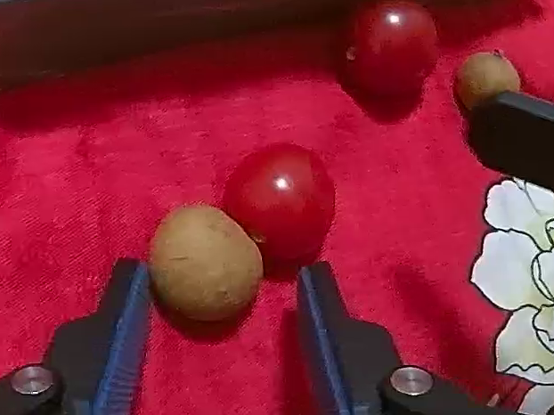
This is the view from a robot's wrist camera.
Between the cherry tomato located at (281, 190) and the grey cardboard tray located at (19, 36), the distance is 0.07 m.
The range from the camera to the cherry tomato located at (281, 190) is 0.13 m.
